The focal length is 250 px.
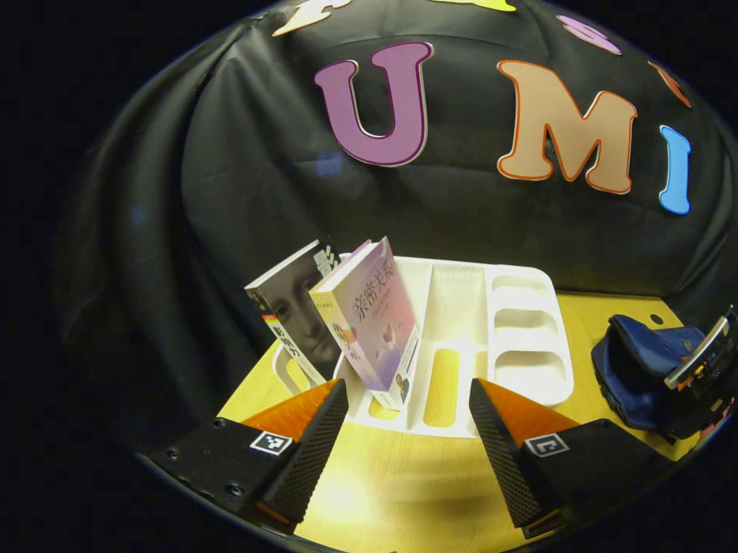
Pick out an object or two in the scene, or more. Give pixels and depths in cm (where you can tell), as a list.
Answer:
- wooden table (397,491)
- blue schoolbag (635,369)
- white bookshelf (527,338): 23.9 cm

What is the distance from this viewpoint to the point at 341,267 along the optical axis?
274 millimetres

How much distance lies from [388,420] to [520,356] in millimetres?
219

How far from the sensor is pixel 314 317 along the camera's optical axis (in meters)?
0.31

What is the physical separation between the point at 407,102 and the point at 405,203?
24.6 centimetres

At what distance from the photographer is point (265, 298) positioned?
0.25 meters

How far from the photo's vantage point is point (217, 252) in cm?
55.9

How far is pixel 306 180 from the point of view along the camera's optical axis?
1.702 ft

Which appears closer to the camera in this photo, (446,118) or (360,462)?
(360,462)

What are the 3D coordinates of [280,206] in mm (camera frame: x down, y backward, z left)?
(-189, -554, 222)

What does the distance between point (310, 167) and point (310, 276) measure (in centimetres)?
33.5

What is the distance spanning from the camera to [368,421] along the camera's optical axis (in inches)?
12.23

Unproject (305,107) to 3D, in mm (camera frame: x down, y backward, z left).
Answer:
(-408, -400, 160)

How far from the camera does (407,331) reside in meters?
0.37

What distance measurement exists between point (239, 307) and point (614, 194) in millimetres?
1017

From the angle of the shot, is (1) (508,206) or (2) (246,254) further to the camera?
(2) (246,254)

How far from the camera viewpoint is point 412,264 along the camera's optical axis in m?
0.38

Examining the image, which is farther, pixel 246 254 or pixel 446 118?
pixel 246 254
